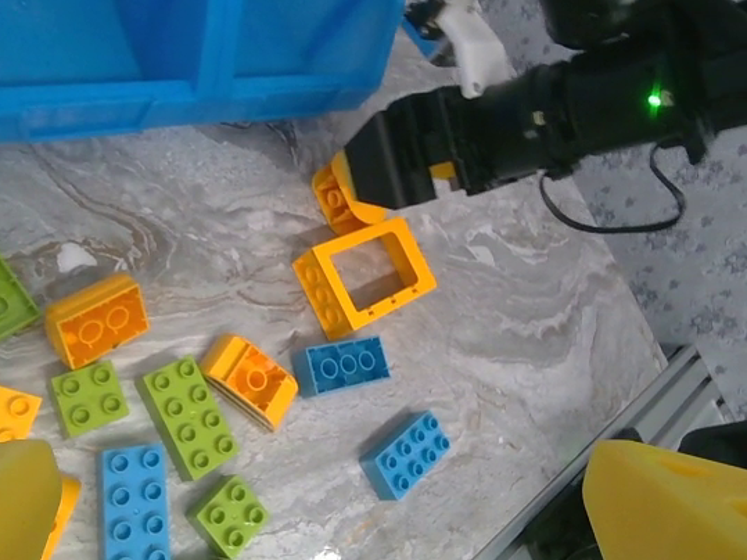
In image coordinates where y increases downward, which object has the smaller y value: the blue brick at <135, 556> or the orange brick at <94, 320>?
the orange brick
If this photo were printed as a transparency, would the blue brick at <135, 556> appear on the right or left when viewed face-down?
right
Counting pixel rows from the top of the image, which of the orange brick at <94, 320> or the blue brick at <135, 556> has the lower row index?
the orange brick
